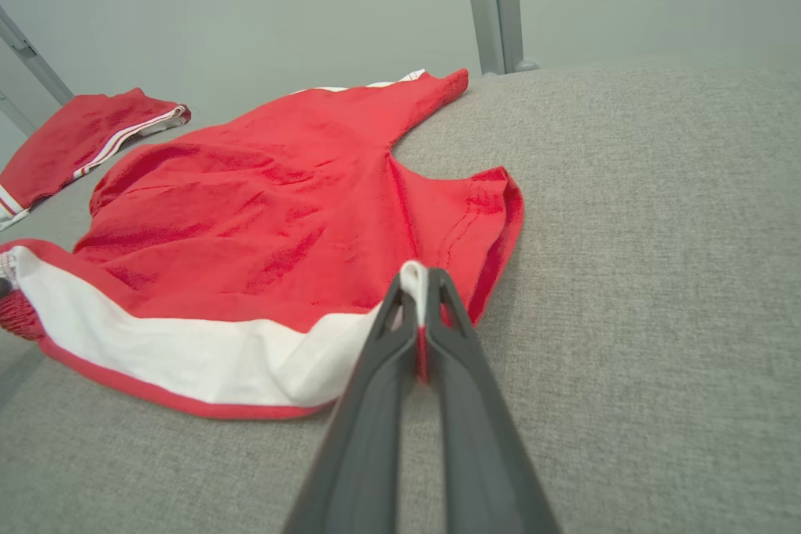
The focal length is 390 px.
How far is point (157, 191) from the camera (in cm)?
23.3
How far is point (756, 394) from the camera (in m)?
0.108
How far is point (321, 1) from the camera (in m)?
0.593
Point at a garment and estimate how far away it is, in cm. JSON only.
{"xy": [206, 303], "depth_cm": 17.4}
